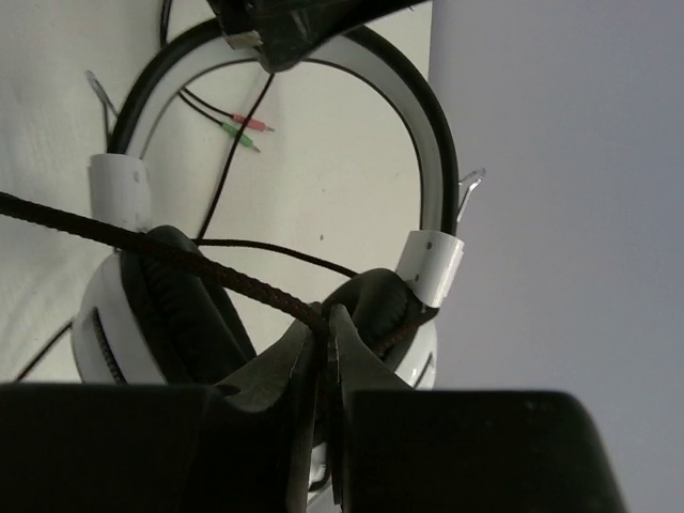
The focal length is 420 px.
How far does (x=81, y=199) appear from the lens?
12.01 inches

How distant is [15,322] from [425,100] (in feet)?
1.014

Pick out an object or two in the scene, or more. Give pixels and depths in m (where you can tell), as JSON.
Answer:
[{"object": "braided cable", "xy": [204, 260]}, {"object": "earcups", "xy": [108, 332]}, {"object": "headband", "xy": [422, 119], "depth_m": 0.189}]

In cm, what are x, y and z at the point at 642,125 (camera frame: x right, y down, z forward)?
(32.8, -15.0, 45.2)

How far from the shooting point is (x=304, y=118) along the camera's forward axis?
44.1 centimetres

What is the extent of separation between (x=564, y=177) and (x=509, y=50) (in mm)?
176

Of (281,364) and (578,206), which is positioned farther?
(578,206)

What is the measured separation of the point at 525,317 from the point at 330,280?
0.943 feet

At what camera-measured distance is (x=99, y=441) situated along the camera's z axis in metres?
0.032

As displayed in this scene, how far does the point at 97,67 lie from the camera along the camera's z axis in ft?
0.961

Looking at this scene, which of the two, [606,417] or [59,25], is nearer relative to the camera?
[59,25]

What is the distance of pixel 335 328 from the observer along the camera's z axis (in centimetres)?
11.3

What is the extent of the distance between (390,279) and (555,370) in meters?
0.500

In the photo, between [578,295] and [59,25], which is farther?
[578,295]

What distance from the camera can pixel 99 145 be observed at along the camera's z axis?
305mm

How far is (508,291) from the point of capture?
1.976ft

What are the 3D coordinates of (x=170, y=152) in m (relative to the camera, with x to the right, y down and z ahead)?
(-0.143, -0.092, 0.346)

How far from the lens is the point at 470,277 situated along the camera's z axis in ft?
2.090
